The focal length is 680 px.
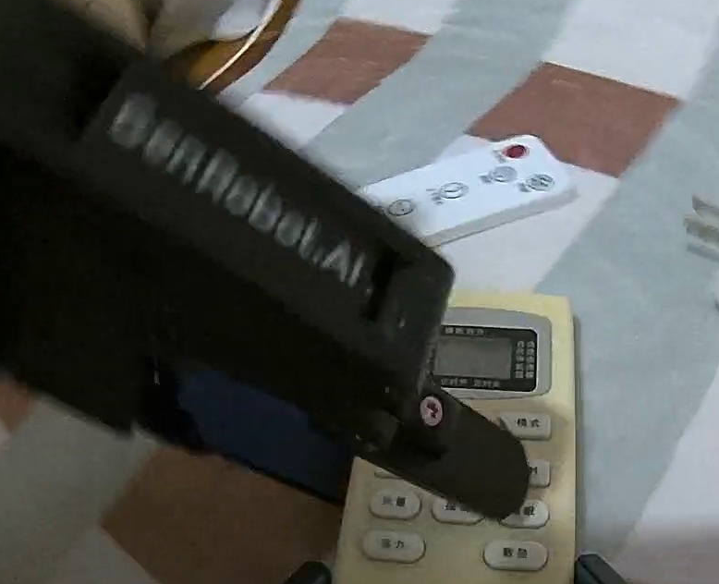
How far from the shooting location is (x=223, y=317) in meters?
0.08

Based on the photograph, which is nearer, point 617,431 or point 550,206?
point 617,431

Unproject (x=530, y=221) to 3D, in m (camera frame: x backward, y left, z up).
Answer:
(-0.240, -0.060, 0.026)

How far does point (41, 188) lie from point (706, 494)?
16.7cm

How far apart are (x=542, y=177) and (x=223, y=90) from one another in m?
0.20

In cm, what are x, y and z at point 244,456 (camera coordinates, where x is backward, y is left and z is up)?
(-16.4, 2.9, -3.9)

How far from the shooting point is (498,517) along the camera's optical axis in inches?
5.09

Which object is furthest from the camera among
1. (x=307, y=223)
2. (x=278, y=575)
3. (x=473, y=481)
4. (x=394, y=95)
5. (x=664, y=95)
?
(x=394, y=95)

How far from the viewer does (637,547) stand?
0.15 meters

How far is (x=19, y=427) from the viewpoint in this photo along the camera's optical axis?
0.24 metres

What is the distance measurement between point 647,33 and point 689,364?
0.600ft

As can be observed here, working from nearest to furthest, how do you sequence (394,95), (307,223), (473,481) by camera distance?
1. (307,223)
2. (473,481)
3. (394,95)

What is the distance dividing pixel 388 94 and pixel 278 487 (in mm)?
200

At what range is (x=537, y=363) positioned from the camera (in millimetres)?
173

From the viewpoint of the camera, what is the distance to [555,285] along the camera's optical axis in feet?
0.72

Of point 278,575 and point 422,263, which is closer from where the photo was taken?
point 422,263

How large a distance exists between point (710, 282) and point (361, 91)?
0.630 feet

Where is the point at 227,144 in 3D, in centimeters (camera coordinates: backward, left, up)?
(-7.2, 1.4, 1.6)

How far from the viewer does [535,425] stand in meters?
0.16

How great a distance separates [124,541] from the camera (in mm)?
196

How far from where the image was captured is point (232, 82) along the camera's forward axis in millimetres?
374

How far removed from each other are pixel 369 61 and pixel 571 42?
0.10 metres

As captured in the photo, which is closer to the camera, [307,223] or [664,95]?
[307,223]
